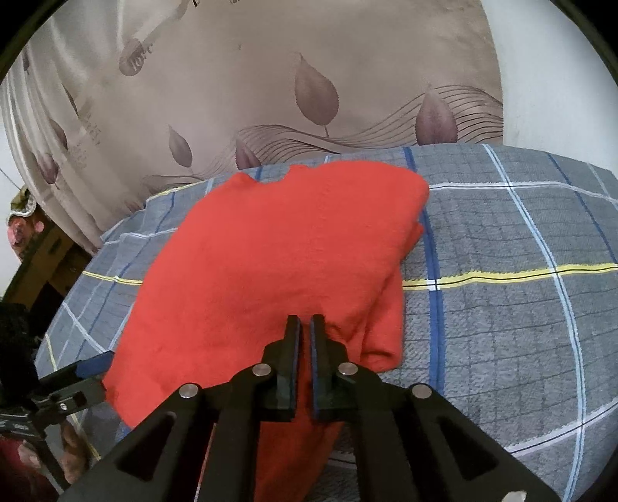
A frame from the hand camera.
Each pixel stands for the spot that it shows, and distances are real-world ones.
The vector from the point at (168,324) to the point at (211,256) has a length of six centimetres.
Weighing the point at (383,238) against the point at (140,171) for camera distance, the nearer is the point at (383,238).
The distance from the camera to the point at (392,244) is thirteen centimetres.
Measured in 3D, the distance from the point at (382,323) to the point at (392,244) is four centimetres.
